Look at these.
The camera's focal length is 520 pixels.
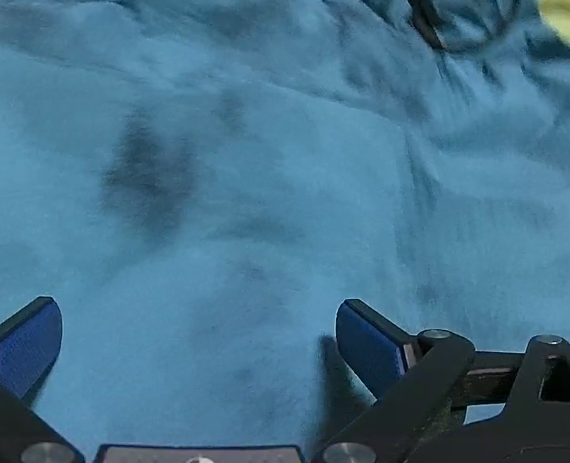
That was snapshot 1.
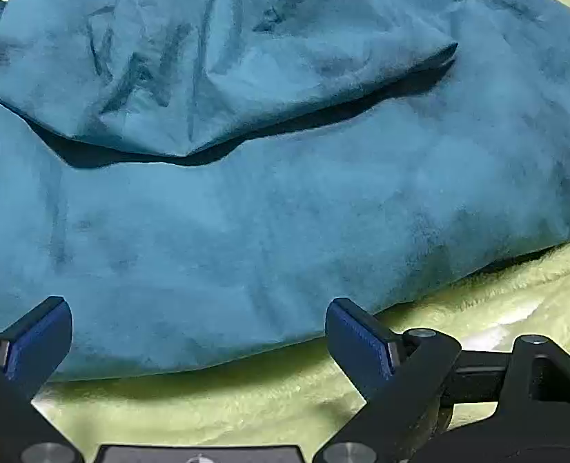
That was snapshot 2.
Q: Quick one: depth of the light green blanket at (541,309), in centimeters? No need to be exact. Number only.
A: 22
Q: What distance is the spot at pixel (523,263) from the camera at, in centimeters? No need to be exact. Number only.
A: 25
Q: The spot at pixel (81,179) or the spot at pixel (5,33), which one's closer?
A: spot at pixel (81,179)
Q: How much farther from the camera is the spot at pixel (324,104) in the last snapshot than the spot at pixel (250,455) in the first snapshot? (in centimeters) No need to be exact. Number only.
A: 24
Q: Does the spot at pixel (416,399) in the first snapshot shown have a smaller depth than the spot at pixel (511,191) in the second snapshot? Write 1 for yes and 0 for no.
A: 1
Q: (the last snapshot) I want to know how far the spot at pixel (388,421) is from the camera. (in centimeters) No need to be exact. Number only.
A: 8
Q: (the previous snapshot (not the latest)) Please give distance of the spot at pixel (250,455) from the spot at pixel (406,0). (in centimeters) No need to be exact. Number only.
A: 50
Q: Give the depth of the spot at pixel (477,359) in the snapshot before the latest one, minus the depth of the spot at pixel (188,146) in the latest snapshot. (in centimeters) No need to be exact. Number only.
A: -18
